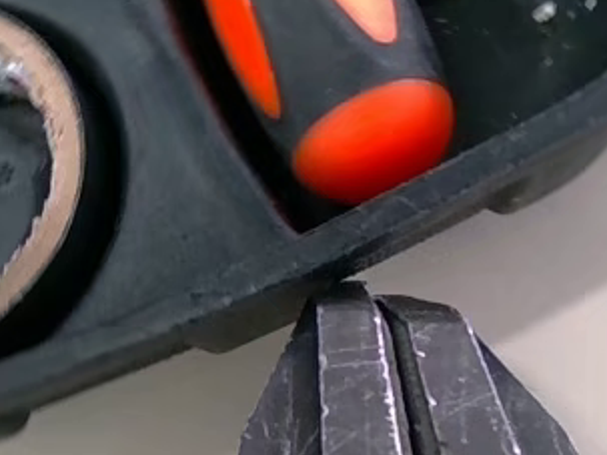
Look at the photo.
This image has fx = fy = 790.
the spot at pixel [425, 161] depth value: 11 centimeters
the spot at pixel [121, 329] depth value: 10 centimeters
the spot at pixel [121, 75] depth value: 12 centimeters
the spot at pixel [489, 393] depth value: 7 centimeters
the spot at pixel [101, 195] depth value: 11 centimeters
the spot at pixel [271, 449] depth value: 7 centimeters
